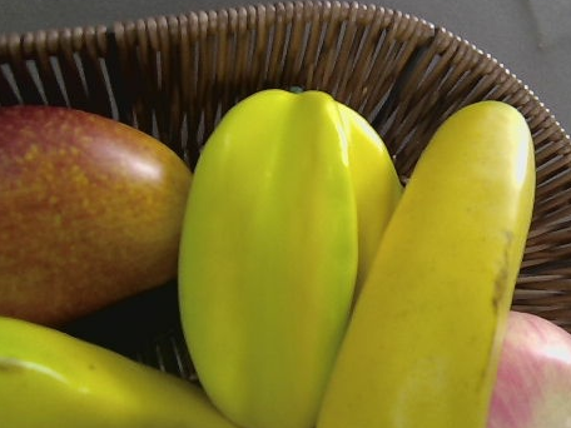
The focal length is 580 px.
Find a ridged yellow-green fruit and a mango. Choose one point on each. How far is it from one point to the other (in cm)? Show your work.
Ridged yellow-green fruit: pixel (273, 274), depth: about 12.9 cm
Mango: pixel (30, 205), depth: about 13.4 cm
Offset across the image: about 5.9 cm
Depth offset = 13.4 - 12.9 = 0.5 cm
Straight-line distance = sqrt(offset across the image^2 + depth offset^2) = sqrt(5.9^2 + 0.5^2) = 5.9 cm
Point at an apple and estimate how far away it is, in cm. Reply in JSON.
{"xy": [561, 424], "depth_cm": 14.6}
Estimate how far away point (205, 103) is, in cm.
18.7
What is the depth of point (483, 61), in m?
0.202
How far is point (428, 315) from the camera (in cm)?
12.2
